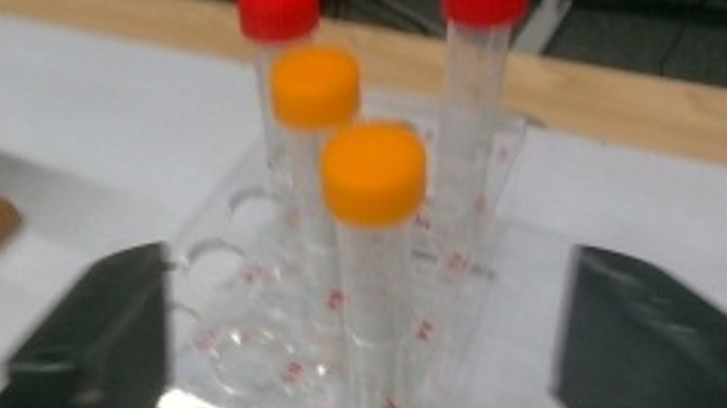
The image puts the cap at (375, 153) at a depth of 12.6 cm.
To fit around the cap at (375, 153), the fingers should spread 1.9 cm.
